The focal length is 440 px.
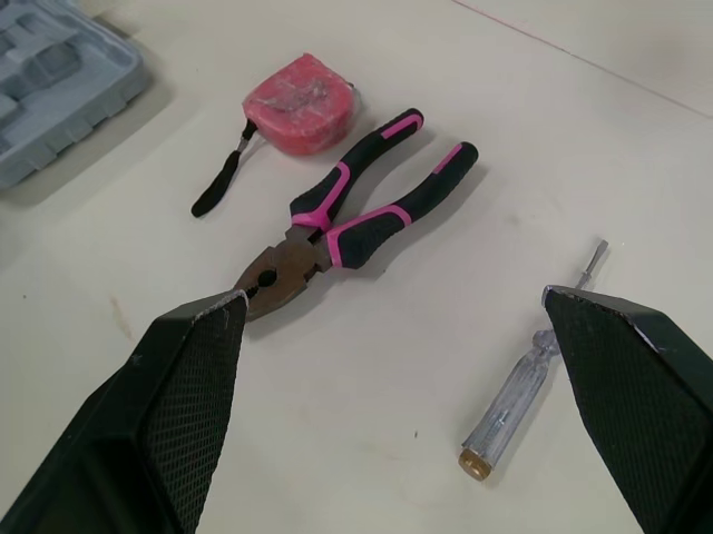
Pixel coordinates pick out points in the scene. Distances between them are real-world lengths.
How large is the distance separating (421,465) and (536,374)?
2.39 inches

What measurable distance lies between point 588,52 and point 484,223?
150mm

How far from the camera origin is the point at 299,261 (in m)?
0.204

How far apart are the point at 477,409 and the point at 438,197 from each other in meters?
0.101

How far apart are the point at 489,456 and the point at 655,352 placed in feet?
0.383

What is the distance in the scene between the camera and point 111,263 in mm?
224

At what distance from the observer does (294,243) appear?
0.209 m

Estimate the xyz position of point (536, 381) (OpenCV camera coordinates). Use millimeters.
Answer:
(75, 48, 180)

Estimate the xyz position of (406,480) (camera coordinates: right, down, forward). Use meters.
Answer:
(0.019, 0.085, 0.171)

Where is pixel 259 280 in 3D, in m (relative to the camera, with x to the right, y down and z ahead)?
(-0.045, 0.007, 0.202)

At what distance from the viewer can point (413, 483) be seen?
0.170 metres

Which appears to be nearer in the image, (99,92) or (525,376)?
(525,376)

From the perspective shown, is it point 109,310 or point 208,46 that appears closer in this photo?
point 109,310

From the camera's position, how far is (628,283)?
7.91 inches

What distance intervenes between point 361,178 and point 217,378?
17.2 cm

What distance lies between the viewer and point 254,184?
24.1cm

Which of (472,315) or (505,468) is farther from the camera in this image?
(472,315)

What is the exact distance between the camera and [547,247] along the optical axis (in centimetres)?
21.2

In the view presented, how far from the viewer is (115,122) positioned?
26.4cm

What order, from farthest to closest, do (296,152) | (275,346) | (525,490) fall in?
(296,152) → (275,346) → (525,490)

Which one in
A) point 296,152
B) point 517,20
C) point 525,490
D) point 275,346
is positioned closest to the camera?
point 525,490

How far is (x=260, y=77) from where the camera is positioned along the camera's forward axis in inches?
10.94

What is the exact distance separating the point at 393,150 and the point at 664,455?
0.675ft
